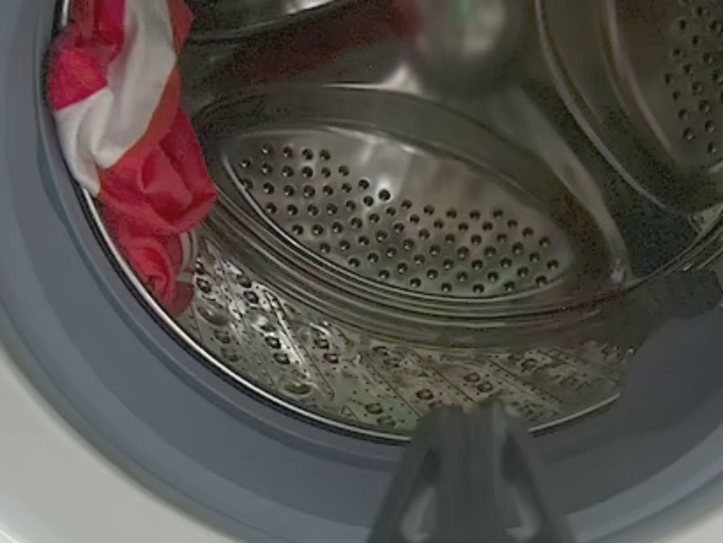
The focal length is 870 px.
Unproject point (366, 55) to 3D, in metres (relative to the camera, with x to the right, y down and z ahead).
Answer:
(0.005, -0.160, 0.685)

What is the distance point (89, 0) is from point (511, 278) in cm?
43.4

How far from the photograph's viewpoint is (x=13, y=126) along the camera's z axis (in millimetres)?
339

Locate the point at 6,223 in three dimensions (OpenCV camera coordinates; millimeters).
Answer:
(-129, -16, 344)

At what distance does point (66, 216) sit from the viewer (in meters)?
0.396

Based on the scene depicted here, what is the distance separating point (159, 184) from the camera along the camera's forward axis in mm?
439

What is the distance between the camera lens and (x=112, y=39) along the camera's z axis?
41.8 cm

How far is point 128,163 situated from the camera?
411mm

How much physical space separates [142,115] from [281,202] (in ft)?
1.044

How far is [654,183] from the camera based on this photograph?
2.220 feet

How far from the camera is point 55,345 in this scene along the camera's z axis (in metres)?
0.361

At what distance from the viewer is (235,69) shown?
714mm

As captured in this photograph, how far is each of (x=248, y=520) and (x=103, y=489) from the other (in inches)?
2.58

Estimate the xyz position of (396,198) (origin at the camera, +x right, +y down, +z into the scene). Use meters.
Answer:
(0.030, -0.058, 0.734)

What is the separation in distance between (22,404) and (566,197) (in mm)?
461

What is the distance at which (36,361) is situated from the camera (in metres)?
0.364
